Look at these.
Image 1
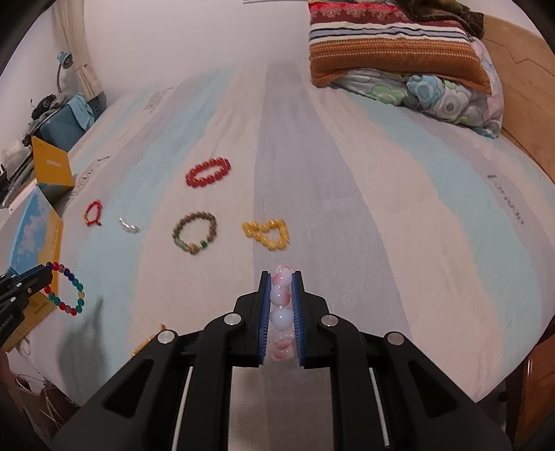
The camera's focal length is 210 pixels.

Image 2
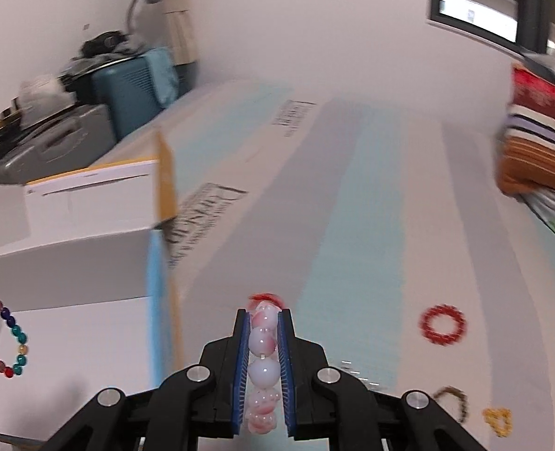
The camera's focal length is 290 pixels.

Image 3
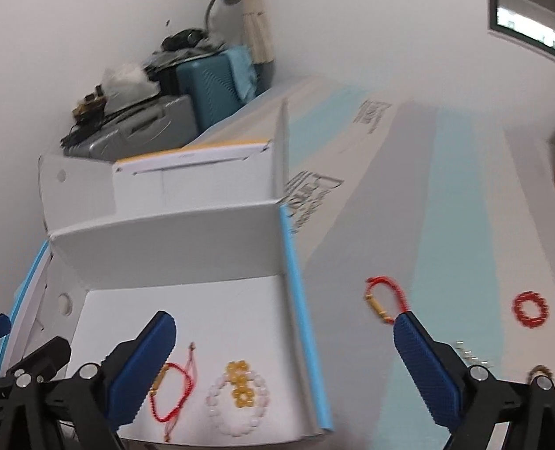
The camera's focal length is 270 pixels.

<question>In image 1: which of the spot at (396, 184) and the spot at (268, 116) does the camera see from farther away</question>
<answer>The spot at (268, 116) is further.</answer>
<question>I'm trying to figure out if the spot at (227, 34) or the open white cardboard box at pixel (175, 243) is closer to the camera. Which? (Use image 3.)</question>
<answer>Going with the open white cardboard box at pixel (175, 243).</answer>
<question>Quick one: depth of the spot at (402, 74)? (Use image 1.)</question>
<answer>Roughly 497mm.</answer>
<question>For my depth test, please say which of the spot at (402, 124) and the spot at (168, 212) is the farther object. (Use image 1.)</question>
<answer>That would be the spot at (402, 124).</answer>
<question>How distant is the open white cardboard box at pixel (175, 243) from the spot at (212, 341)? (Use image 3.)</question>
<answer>It's about 126mm.</answer>
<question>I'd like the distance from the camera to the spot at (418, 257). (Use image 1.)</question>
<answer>Close to 212mm.</answer>
